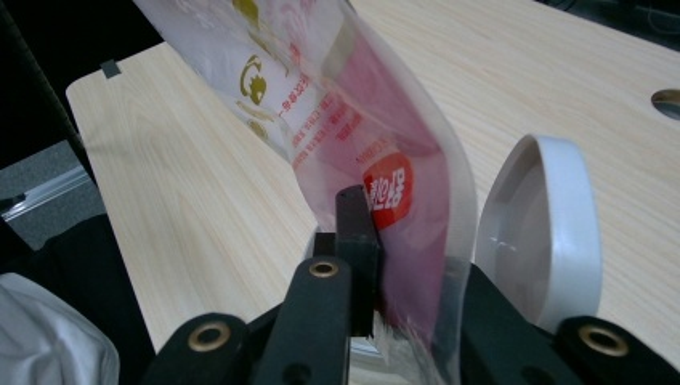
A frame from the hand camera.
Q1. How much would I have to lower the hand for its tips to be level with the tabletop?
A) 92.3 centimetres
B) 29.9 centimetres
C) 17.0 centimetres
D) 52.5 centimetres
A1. C

